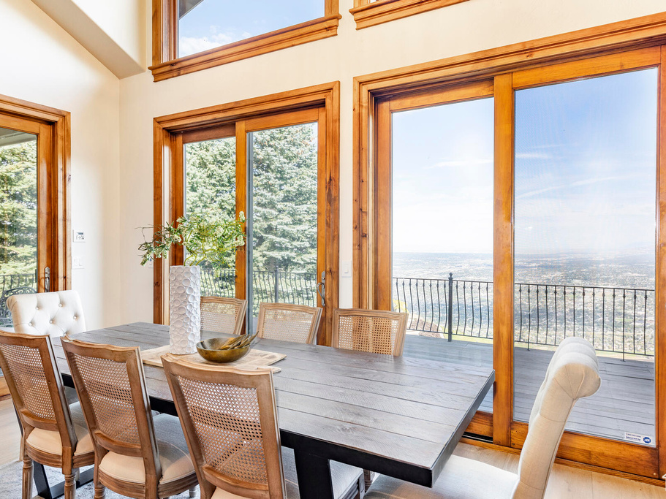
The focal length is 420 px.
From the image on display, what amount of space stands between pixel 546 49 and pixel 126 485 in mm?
2940

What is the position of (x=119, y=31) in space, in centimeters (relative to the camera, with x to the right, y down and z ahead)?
(-192, -196, 373)

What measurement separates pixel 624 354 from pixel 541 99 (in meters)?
1.52

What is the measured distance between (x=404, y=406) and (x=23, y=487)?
1749mm

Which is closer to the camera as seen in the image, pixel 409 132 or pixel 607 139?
pixel 607 139

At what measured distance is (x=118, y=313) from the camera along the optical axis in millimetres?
4126

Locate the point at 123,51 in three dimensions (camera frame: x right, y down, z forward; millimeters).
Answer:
(-1916, -1813, 3794)

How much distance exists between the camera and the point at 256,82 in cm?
338

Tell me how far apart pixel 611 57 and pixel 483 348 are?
182 centimetres

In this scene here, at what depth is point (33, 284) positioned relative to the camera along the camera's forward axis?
3553mm

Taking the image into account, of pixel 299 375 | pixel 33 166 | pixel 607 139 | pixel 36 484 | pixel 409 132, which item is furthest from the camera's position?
pixel 33 166

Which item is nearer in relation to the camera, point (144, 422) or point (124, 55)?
point (144, 422)

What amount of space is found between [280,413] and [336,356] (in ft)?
2.35

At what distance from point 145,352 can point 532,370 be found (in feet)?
7.25

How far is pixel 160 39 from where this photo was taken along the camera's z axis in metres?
3.87

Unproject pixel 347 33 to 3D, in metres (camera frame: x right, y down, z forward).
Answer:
(0.10, -1.54, 3.02)

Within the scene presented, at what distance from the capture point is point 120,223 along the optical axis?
4.13 m

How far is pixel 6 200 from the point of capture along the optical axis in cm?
338

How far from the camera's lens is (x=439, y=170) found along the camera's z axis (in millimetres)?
2860

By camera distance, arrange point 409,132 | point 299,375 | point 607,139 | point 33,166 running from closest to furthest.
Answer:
point 299,375, point 607,139, point 409,132, point 33,166

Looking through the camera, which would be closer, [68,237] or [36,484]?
[36,484]

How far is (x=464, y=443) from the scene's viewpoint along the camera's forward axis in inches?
106

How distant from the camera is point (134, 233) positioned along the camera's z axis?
4024 mm
